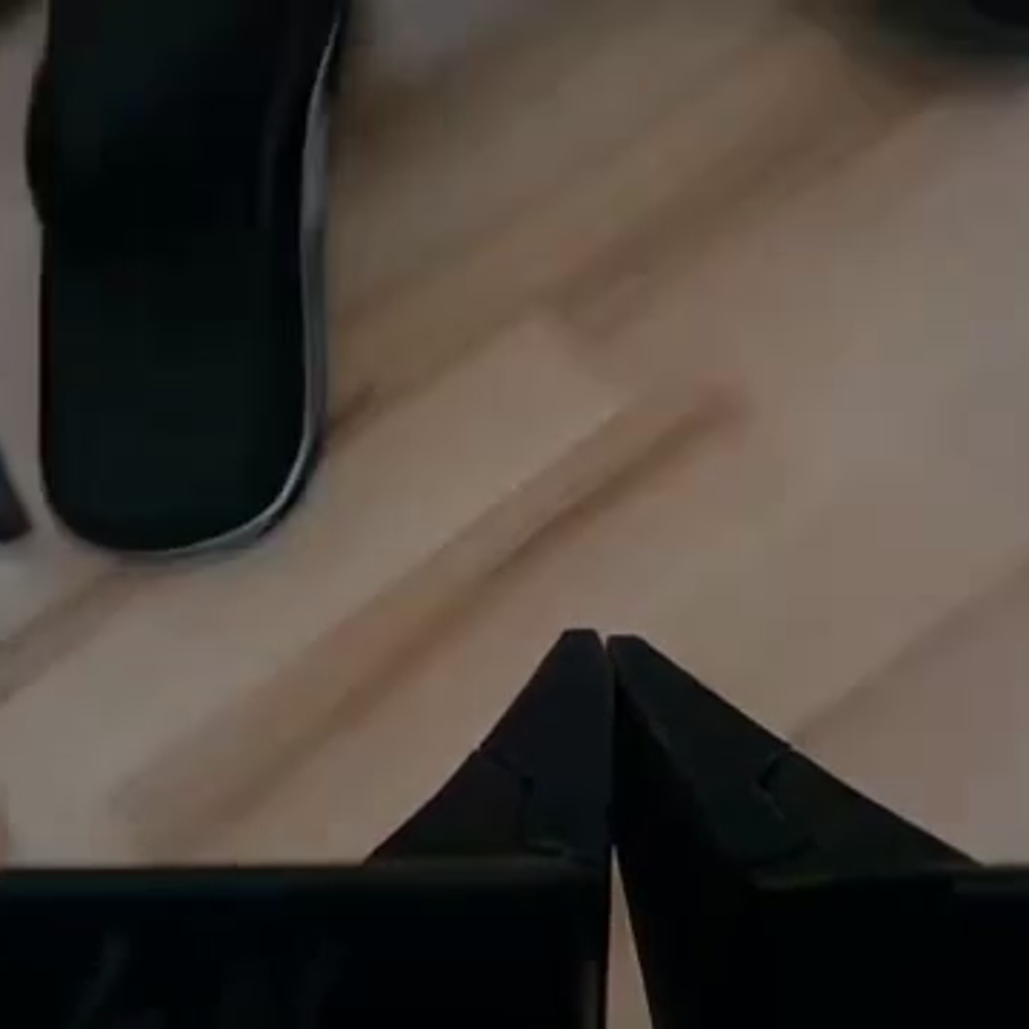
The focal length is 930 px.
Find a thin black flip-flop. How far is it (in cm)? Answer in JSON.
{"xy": [184, 84], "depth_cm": 30.2}
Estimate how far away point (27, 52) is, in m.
0.36
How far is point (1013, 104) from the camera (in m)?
0.27
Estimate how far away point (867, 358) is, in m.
0.26
